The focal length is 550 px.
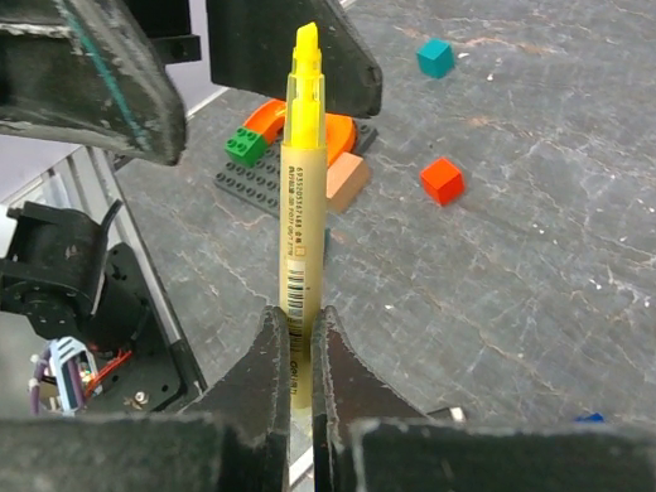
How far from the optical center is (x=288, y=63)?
6.55 inches

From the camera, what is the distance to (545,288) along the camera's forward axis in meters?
0.402

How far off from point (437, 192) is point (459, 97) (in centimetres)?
12.9

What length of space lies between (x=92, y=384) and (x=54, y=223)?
157mm

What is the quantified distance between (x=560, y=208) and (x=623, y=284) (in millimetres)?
77

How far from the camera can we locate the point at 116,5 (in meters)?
0.108

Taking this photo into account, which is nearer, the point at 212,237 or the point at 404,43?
the point at 212,237

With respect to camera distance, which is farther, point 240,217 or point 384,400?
point 240,217

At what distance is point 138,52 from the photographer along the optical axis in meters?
0.105

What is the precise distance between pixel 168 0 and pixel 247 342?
316mm

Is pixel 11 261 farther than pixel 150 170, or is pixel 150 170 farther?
pixel 150 170

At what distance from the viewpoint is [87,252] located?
41.1 cm

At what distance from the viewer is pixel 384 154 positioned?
52.3 centimetres

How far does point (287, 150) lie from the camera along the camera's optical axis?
124mm

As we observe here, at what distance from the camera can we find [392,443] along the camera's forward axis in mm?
33

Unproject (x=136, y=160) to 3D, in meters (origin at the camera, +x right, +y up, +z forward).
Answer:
(-0.230, 0.102, 0.648)

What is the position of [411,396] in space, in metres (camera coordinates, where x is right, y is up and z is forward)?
(0.060, -0.108, 0.391)

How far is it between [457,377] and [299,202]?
29.7 cm

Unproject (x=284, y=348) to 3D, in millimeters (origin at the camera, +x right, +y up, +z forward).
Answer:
(-9, -21, 110)

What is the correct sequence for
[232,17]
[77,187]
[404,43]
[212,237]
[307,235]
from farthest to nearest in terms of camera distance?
[77,187] → [404,43] → [212,237] → [232,17] → [307,235]

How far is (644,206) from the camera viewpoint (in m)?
0.411

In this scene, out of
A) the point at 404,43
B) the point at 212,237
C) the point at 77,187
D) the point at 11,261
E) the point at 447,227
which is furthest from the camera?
the point at 77,187

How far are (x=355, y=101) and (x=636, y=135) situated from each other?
0.382 metres
